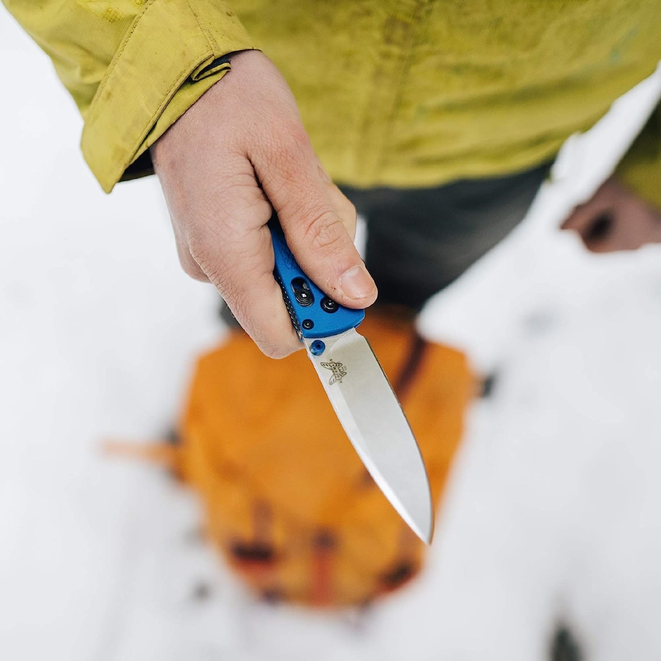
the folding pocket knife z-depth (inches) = 10
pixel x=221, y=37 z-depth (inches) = 9
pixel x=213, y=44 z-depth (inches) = 9
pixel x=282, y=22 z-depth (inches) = 10
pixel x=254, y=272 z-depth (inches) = 9
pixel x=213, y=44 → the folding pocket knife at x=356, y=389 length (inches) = 5
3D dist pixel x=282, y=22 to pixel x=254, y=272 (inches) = 4
